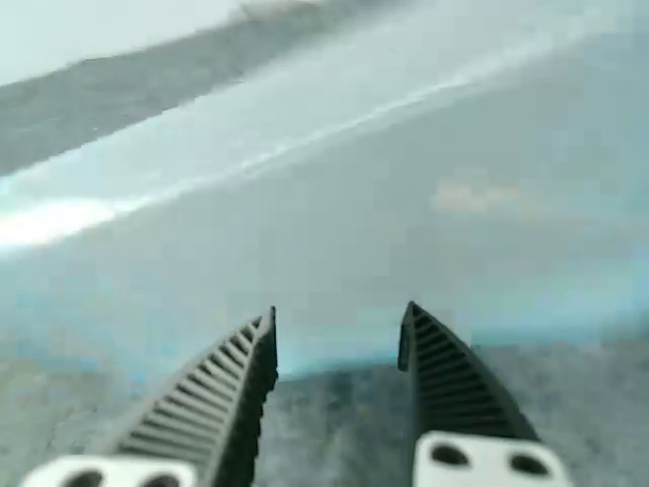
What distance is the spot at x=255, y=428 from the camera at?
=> 10.1 centimetres
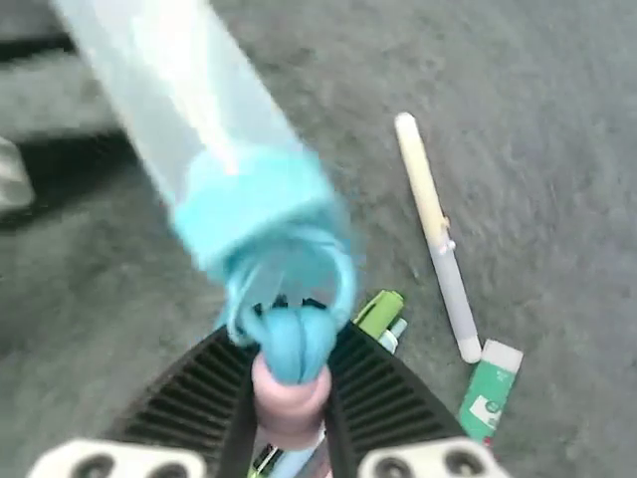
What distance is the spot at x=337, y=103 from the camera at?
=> 25.0 centimetres
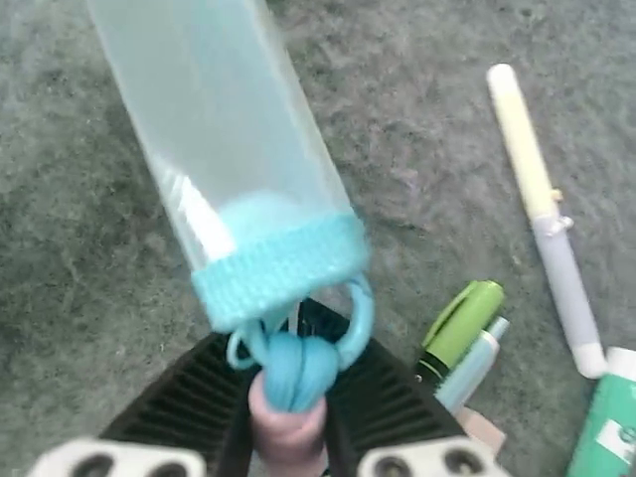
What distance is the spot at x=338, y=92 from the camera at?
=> 19.8 centimetres
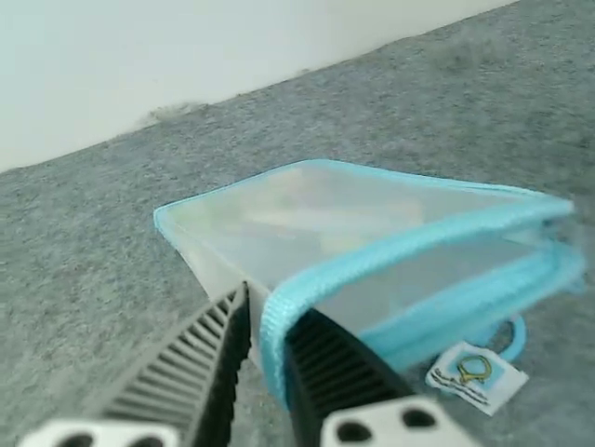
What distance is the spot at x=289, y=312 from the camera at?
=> 9.7 centimetres
